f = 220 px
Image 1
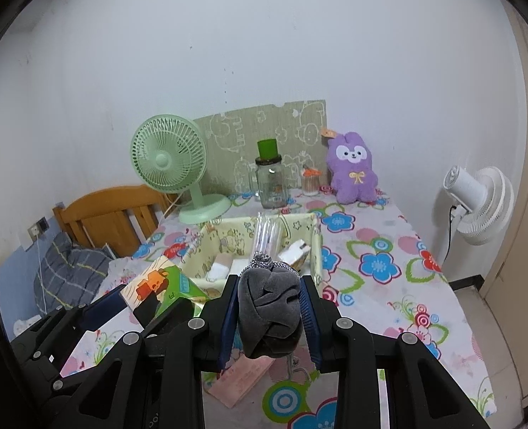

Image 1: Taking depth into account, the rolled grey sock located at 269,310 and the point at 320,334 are 3 cm apart.
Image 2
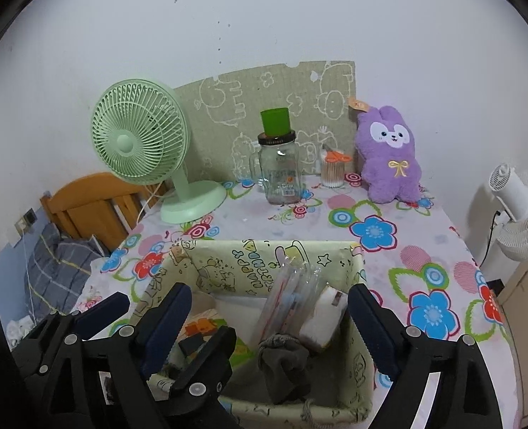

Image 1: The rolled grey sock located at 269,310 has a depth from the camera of 9 cm.
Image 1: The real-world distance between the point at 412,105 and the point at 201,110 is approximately 69 cm.
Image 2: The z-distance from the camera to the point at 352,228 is 35 cm.
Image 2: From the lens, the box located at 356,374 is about 11 cm away.
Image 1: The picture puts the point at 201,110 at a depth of 63 cm.
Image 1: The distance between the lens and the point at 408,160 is 62 cm.
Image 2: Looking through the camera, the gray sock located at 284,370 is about 12 cm away.
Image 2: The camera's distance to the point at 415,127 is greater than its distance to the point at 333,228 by 6 cm.
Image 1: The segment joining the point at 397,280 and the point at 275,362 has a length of 24 cm.
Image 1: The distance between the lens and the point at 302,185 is 65 cm.
